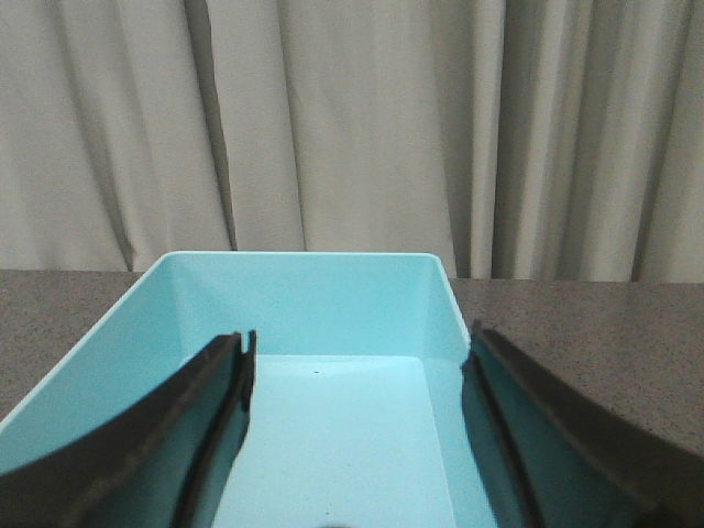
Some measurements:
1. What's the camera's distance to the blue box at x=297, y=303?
48.1 cm
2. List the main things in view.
Bin, curtain, dark speckled surface, gripper fingers
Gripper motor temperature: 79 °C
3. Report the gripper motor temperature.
The gripper motor temperature is 79 °C.
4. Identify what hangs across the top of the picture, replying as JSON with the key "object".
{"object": "curtain"}
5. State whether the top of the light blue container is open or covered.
Open
